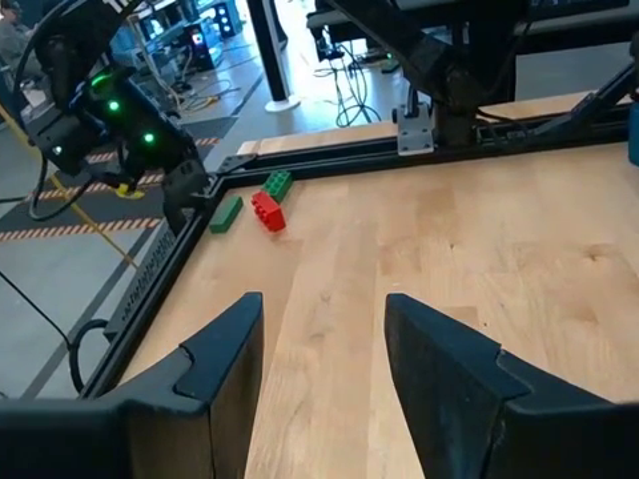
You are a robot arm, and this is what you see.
Is it point [421, 107] or point [218, 36] that's farther from the camera? Answer in a sentence.
Answer:
I'd go with point [218, 36].
Please tell me the depth of point [360, 442] as seen from the camera. Tell me briefly.
Answer:
Depth: 32.9 centimetres.
What depth does the camera see point [425, 278] at? Tell me briefly.
Answer:
Roughly 45.6 centimetres from the viewpoint.
Depth ordering question: point [357, 99] in front of point [305, 244] relative to the camera? (Y/N)
Answer:
N
Measure point [305, 244] to point [634, 321], straight line. Tell me briefly.
Answer:
About 33.2 centimetres, straight-line.
Give the depth of point [634, 321] relative to the camera. Answer in a sentence.
Answer:
I'd estimate 37.1 centimetres.
need distance point [357, 99] to point [360, 442]
Answer in a sentence.
Answer:
I'd say 315.5 centimetres.
